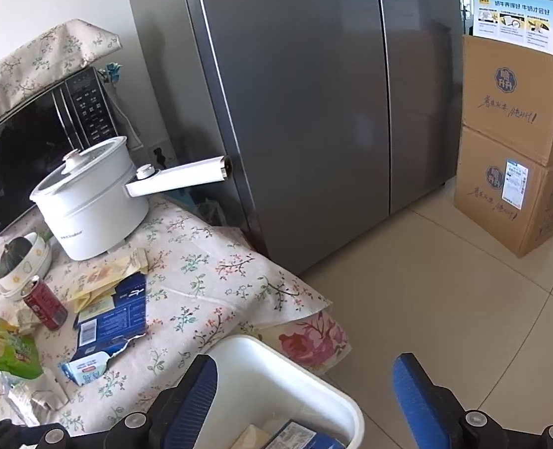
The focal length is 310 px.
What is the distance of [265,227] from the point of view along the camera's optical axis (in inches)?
25.01

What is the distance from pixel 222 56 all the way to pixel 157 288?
14.87 inches

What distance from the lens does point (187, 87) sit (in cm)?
60.8

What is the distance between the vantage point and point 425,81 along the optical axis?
734 mm

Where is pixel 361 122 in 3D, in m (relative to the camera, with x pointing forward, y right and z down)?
(0.668, 0.189, -0.243)

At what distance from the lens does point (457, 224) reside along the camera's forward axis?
863mm

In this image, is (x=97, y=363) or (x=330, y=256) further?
(x=330, y=256)

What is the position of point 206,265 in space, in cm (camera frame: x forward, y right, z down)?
(43.9, -10.4, 5.8)

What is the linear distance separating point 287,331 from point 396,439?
0.306 meters

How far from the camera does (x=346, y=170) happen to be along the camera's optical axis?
70.3 centimetres

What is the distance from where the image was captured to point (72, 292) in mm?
409

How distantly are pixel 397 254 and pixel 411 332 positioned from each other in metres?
0.258

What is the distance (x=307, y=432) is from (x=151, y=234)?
44.8 cm

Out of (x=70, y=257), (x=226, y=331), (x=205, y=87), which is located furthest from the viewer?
(x=70, y=257)

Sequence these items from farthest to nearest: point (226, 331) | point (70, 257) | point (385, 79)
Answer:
point (385, 79)
point (70, 257)
point (226, 331)

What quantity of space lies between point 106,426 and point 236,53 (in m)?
0.562

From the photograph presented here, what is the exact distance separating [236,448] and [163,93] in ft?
3.031

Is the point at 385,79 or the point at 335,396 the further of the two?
the point at 385,79

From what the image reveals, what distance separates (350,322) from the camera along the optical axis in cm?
65.9

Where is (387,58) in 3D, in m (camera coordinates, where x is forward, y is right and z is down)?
(0.628, 0.251, -0.414)

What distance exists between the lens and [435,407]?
0.216 ft

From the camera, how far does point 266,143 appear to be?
55.9cm

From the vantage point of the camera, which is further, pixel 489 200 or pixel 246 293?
pixel 489 200
